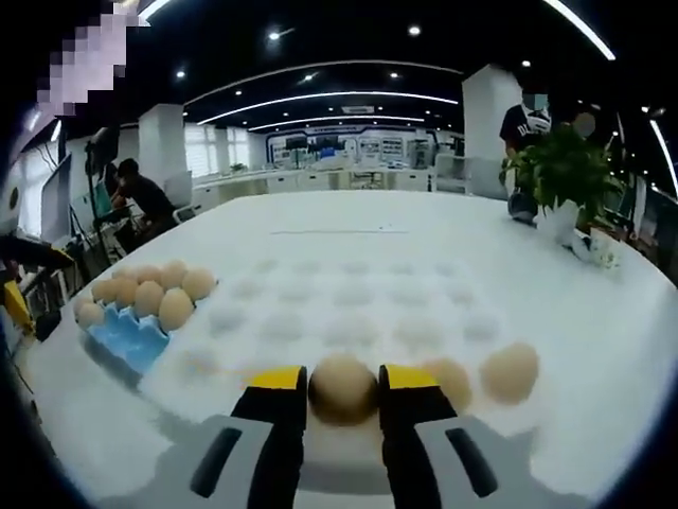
Do you think the white tray at x=350, y=297 or the egg at x=342, y=388 is closer to the camera?

The egg

Give me the depth of the point at x=177, y=271.

About 21.3 cm

Estimate depth: the point at x=468, y=109.

About 269.0 cm

Estimate the camera's range to the point at x=340, y=161.

About 269.2 cm

Which is closer: the point at x=501, y=252, the point at x=186, y=288?

The point at x=186, y=288

how far away is the point at x=448, y=345 from the camera in this shot

About 15.3 cm

Camera-to-point at x=360, y=433 range?

About 9.2 cm

